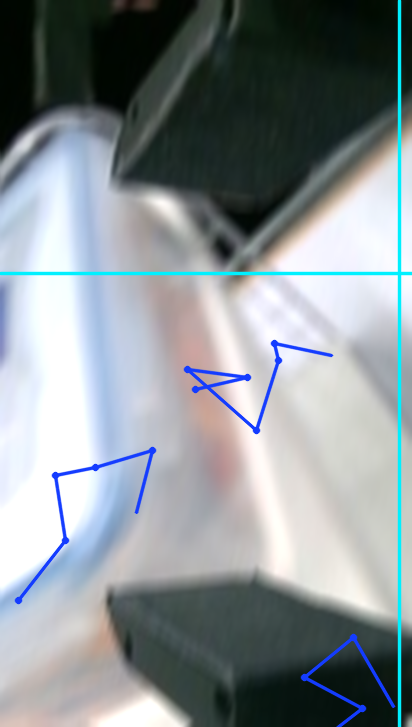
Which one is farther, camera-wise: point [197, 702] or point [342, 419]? point [342, 419]
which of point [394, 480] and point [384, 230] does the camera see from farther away point [384, 230]
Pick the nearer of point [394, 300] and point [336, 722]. point [336, 722]
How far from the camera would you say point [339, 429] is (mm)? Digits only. 450
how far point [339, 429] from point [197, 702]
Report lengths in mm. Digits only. 385
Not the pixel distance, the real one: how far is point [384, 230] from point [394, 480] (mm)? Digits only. 219
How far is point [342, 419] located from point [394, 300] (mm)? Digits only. 99
